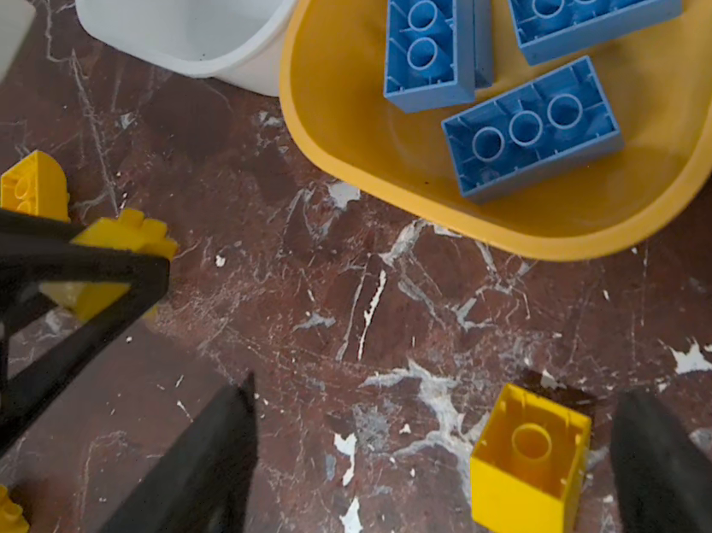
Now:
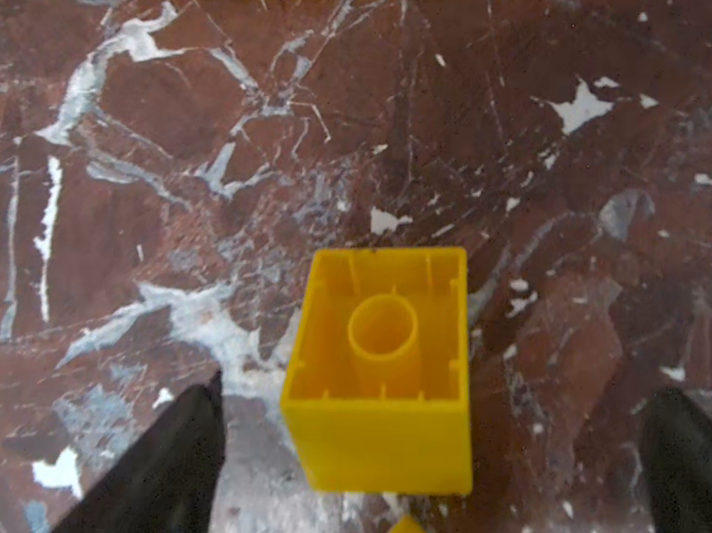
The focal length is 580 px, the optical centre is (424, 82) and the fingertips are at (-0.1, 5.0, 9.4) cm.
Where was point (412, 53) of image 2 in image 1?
[589, 284]
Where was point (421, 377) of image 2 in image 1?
[545, 481]
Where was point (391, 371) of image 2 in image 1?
[530, 469]
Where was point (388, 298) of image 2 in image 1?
[539, 428]
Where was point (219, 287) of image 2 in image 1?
[449, 379]
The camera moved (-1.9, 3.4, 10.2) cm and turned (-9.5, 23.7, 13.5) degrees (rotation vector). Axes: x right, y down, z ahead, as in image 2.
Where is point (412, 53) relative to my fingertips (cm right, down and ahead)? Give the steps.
Same point in image 1: (589, 284)
Lens distortion: small, but non-square pixels can throw off triangulation
Depth by eye ≈ 13.4 cm
Right of the camera = (x − centre x) × depth ÷ focal length = (412 − 424) × 13.4 ÷ 580 = -0.3 cm
Down from the camera = (y − centre y) × depth ÷ focal length = (53 − 82) × 13.4 ÷ 580 = -0.7 cm
From the fingertips = (right, down, depth) − fingertips = (-0.3, -0.7, 13.4) − (-0.1, 5.0, 9.4) = (-0.2, -5.7, 4.0) cm
Between the fingers? no
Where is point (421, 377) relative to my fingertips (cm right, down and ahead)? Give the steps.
Same point in image 1: (545, 481)
Lens distortion: small, but non-square pixels can throw off triangulation
Depth by eye ≈ 10.1 cm
Right of the camera ≈ 0.0 cm
Down from the camera ≈ 4.8 cm
From the fingertips = (right, down, depth) − fingertips = (0.0, 4.8, 10.1) − (-0.1, 5.0, 9.4) = (0.1, -0.2, 0.7) cm
Between the fingers? maybe
